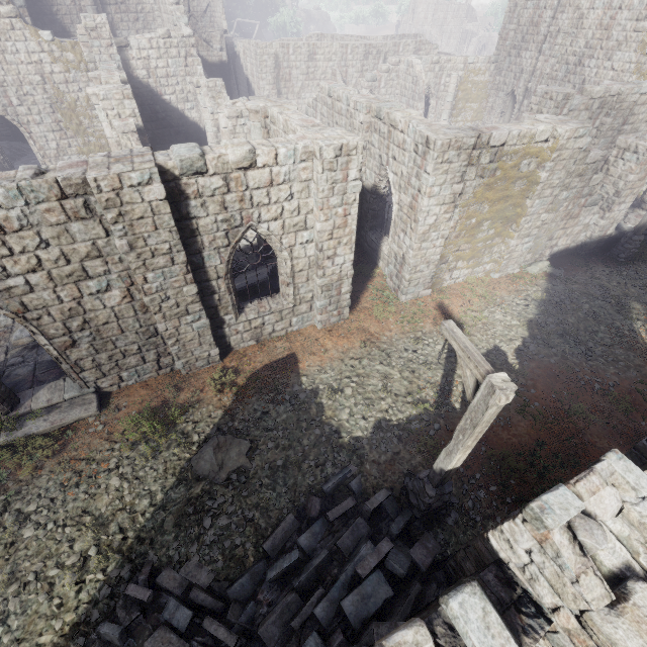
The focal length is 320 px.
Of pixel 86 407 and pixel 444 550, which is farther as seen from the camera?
pixel 86 407

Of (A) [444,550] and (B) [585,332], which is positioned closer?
(A) [444,550]

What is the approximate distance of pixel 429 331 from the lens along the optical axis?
12133mm

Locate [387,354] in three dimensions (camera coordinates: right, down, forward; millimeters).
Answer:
(2246, 1079, 11320)

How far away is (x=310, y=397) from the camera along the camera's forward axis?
10.0 metres

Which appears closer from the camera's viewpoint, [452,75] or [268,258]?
[268,258]

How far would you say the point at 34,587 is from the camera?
6.66 meters

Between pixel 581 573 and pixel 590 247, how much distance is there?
17365 millimetres

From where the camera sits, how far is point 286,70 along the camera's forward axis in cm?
2588

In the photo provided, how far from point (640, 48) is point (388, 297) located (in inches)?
925

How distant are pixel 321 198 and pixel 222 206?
2615mm

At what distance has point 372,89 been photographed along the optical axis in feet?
84.3

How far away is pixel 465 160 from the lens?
9938 millimetres

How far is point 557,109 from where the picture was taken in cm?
1579

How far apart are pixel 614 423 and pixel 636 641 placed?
813 cm

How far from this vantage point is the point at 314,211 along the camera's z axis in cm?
927

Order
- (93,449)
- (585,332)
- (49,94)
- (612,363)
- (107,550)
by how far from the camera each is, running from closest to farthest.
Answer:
(107,550)
(93,449)
(612,363)
(585,332)
(49,94)

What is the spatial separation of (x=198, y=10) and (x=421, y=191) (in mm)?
42309

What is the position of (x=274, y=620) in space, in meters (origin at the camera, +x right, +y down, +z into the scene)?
(-0.89, 5.41, 5.90)

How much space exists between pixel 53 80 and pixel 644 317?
1270 inches

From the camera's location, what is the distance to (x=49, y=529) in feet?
24.4

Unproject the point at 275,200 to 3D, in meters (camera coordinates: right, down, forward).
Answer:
(-1.28, -3.28, 8.64)

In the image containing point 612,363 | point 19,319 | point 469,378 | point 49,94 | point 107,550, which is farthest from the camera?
point 49,94
